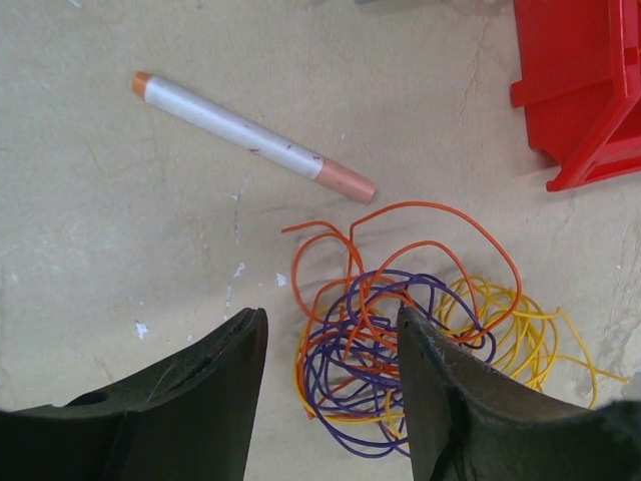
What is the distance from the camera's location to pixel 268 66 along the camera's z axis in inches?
8.50

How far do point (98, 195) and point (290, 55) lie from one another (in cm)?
11.4

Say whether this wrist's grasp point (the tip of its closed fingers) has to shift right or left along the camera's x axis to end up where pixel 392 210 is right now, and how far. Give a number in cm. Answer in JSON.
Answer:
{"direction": "right", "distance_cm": 3.6}

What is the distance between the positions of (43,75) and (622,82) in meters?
0.25

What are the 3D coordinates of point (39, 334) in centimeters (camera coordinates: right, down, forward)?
(-12.9, 4.3, 20.6)

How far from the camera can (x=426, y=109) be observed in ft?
0.77

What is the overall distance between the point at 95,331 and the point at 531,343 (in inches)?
9.64

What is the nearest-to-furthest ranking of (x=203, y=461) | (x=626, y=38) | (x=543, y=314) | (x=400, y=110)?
1. (x=203, y=461)
2. (x=626, y=38)
3. (x=400, y=110)
4. (x=543, y=314)

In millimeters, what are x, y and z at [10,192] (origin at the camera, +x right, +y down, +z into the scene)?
(-136, -21, 199)

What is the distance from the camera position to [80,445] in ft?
0.16

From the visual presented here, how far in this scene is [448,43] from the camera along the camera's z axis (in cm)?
23.4

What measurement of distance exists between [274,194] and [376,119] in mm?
67

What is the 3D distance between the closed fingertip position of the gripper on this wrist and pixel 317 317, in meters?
0.09

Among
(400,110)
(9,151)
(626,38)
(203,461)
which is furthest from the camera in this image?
(400,110)

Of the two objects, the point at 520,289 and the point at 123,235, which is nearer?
the point at 123,235

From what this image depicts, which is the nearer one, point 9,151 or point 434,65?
point 9,151

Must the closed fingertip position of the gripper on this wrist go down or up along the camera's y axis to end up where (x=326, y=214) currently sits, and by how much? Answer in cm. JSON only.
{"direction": "up", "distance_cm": 4.0}

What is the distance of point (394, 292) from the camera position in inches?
9.26

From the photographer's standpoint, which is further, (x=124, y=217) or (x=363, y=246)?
(x=363, y=246)

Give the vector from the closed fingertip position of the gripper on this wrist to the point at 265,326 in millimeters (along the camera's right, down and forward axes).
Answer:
(-22, 2, -2)

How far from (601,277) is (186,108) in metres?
0.27

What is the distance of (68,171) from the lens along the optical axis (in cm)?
20.2

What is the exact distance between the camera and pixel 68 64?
0.20m

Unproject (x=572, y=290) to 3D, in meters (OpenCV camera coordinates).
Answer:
(0.163, 0.032, 0.266)

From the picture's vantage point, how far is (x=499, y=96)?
24.3 centimetres

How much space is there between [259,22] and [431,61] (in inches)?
3.65

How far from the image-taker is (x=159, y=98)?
0.20 meters
